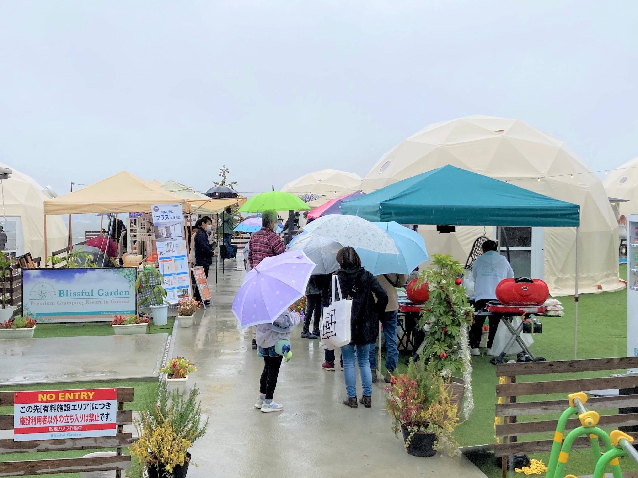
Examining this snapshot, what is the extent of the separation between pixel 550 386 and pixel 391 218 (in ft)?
12.7

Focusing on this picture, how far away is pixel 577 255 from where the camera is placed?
8.44 m

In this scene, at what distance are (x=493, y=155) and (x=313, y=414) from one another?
1177 cm

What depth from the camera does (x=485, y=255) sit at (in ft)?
30.5

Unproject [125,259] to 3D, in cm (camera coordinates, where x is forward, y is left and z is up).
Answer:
(1568, 477, -51)

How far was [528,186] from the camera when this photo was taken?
16.4 metres

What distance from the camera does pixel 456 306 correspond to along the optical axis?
6802mm

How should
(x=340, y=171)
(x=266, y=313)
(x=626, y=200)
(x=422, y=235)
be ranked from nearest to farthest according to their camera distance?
(x=266, y=313) < (x=422, y=235) < (x=626, y=200) < (x=340, y=171)

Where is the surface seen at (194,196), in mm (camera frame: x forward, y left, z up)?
(20326, 4004, 1358)

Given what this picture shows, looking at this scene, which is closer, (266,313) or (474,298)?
(266,313)

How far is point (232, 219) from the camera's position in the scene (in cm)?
2401

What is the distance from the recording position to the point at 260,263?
6617mm

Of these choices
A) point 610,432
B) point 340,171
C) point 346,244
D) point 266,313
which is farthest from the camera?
point 340,171

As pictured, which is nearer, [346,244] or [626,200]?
[346,244]

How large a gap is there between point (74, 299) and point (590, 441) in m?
9.51

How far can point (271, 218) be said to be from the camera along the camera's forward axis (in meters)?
10.4

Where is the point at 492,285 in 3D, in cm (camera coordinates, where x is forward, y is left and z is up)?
(911, -245, -65)

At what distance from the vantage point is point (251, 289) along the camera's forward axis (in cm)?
634

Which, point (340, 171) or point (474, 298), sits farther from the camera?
point (340, 171)

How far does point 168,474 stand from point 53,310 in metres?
7.95

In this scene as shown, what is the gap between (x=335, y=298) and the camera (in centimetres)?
675

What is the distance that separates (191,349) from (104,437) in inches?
212

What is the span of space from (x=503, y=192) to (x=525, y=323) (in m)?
1.87
